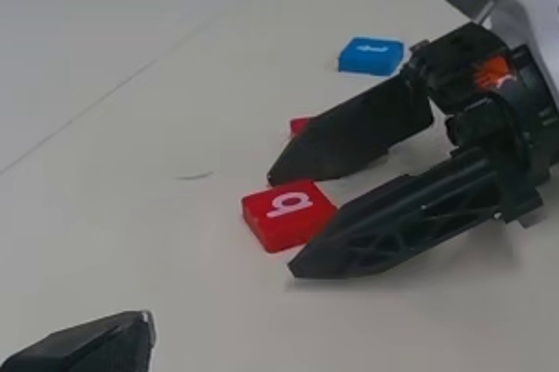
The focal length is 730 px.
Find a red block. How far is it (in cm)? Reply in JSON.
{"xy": [285, 217], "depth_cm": 28.7}
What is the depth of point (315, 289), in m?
0.269
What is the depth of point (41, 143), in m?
0.374
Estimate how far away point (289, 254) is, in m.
0.286
